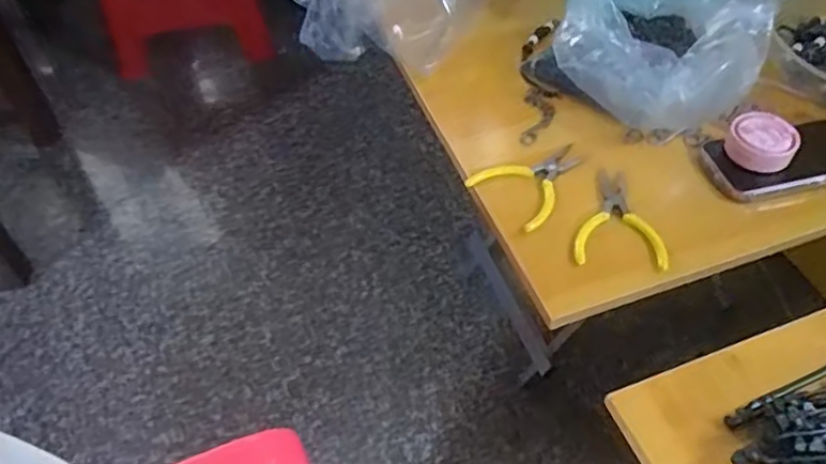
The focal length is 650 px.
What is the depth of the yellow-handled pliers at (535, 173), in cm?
60.0
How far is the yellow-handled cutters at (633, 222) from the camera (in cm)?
56.9
